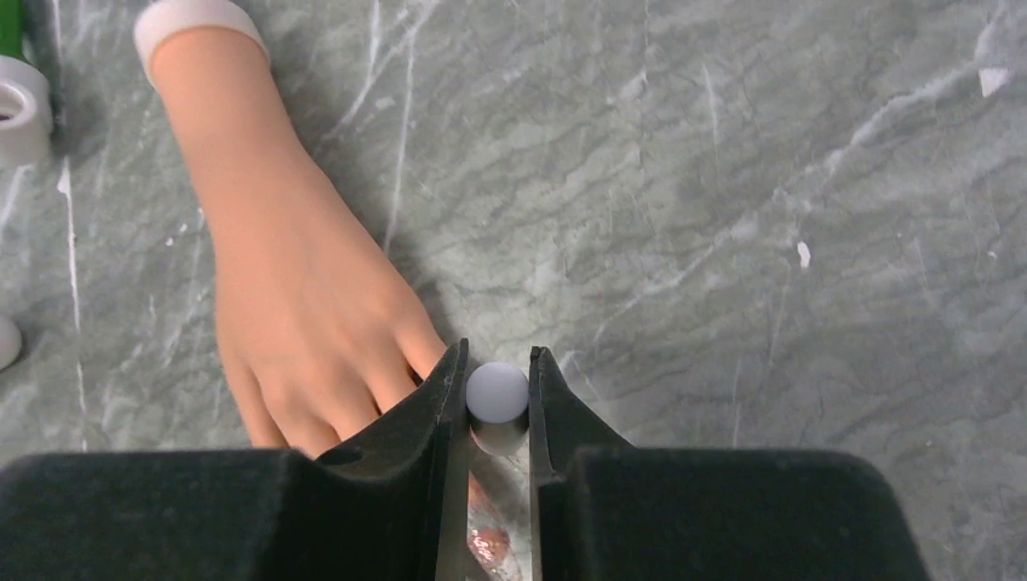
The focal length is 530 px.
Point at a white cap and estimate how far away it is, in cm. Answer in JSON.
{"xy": [27, 115], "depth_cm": 25.7}
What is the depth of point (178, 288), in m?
0.253
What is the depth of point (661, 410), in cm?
17.8
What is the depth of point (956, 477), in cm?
15.1
